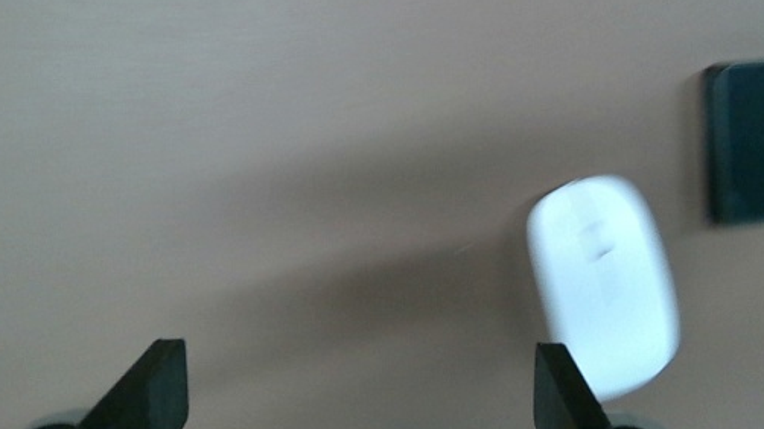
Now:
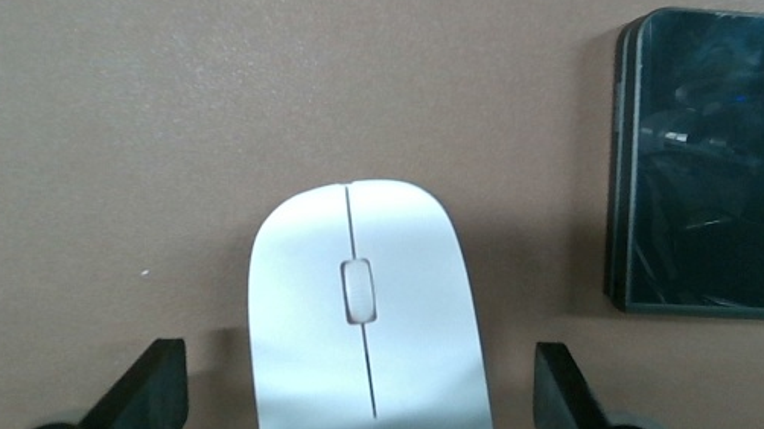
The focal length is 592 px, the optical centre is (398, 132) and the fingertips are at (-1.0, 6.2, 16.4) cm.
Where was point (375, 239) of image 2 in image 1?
[606, 210]
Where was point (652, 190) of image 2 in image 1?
[737, 162]
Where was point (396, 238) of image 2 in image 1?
[617, 208]
